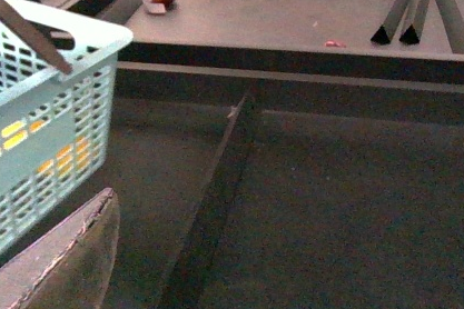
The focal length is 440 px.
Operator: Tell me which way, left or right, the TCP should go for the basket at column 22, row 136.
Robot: left
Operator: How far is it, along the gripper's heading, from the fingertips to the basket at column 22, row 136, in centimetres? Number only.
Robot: 25.5
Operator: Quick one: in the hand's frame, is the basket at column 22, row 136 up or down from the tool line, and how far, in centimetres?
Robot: down 15.1
